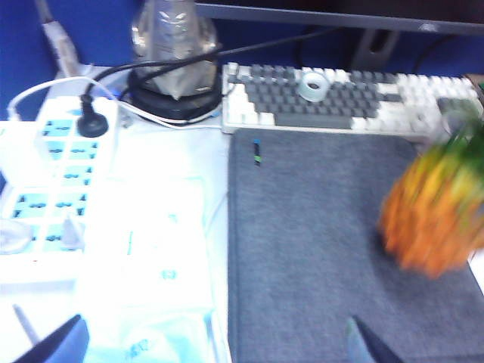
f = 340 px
Relative to the gripper, the pineapple is on the right.
Counting only the direction the gripper points, the pineapple is ahead of the jaw tips by 0.186 meters.
